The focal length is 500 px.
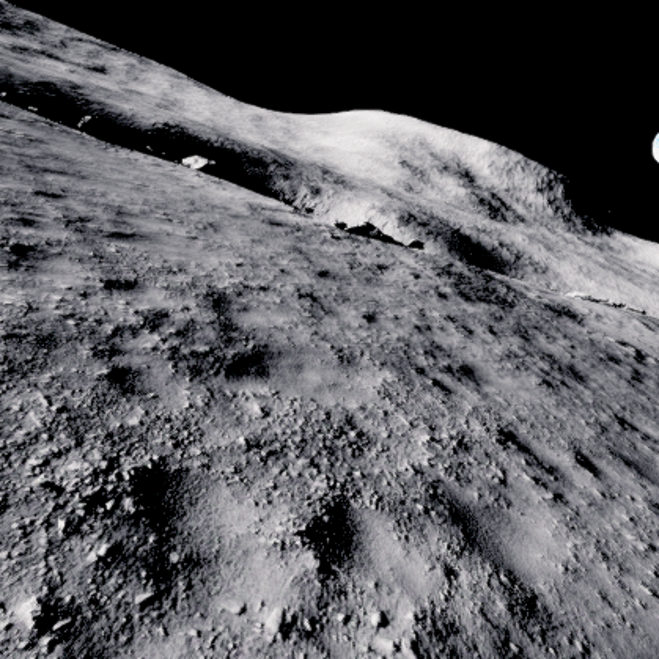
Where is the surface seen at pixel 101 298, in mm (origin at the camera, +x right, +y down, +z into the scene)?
(-2288, -336, 5368)

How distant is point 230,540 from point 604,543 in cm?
322

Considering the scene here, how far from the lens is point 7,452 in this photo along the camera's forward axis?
284cm

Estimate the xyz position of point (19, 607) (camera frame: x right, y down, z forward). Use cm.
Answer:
(-115, 104, 208)

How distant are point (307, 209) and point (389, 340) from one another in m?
17.0

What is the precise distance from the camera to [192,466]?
327 centimetres

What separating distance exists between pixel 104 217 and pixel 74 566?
7.51 metres

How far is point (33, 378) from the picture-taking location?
3.56m

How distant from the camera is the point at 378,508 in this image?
351 cm

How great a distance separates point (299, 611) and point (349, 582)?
378 millimetres

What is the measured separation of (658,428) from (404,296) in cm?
578

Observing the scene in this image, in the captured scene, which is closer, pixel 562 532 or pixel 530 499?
pixel 562 532

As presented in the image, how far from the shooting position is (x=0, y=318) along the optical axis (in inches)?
164

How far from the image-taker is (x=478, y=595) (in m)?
3.00

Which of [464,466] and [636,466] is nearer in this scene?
[464,466]

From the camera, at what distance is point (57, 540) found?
7.96ft

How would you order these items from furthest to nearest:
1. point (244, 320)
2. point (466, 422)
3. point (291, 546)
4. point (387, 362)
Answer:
point (387, 362)
point (244, 320)
point (466, 422)
point (291, 546)

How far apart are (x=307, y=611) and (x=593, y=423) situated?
22.3 ft

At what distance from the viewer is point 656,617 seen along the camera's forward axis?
3.41 m

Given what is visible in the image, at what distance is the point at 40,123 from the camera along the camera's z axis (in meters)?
16.7

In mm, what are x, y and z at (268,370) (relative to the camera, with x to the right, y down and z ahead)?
(-590, 400, 5186)

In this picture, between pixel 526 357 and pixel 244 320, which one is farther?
pixel 526 357

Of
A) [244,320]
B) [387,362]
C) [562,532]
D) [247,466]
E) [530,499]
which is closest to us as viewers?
[247,466]
